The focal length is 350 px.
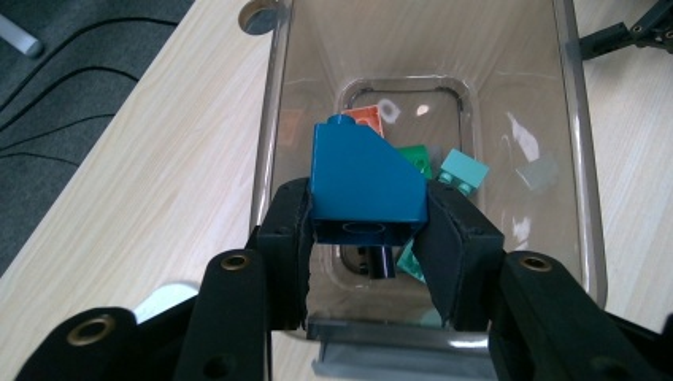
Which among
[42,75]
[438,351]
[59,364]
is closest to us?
[59,364]

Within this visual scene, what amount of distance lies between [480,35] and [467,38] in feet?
0.037

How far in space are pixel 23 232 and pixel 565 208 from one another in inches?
56.06

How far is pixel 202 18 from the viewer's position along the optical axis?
15.04 inches

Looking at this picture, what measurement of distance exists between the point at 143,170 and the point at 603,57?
0.446 meters

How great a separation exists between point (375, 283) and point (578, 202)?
0.546 feet

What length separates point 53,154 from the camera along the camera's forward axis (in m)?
1.125

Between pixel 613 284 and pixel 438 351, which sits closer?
pixel 438 351

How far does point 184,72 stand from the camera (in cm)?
36.8

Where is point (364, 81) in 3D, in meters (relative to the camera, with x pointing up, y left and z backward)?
(0.104, -0.027, -0.330)

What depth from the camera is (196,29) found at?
380 millimetres

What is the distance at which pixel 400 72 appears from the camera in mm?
328

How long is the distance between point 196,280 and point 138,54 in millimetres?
1172

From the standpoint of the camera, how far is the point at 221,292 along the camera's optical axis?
0.200ft

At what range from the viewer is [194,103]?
0.355 metres

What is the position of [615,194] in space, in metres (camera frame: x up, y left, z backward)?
(-0.003, -0.226, -0.277)

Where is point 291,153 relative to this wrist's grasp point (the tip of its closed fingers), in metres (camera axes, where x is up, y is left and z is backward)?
(0.031, 0.038, -0.100)

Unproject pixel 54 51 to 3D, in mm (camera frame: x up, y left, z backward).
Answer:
(502, 1017, -1233)

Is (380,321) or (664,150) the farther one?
(664,150)

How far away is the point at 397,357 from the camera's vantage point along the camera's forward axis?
0.512 ft

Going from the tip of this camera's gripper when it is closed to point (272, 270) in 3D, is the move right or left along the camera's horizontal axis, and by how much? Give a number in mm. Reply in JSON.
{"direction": "left", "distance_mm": 23}

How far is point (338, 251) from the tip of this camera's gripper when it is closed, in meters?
0.188

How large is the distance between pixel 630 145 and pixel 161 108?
43.9 cm

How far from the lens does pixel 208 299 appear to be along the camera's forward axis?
0.194ft

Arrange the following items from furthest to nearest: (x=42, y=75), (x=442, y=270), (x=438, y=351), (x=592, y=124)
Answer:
(x=42, y=75) → (x=592, y=124) → (x=438, y=351) → (x=442, y=270)

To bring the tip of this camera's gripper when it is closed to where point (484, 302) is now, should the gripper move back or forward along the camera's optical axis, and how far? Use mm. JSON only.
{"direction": "back", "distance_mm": 37}

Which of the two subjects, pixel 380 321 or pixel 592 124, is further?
pixel 592 124
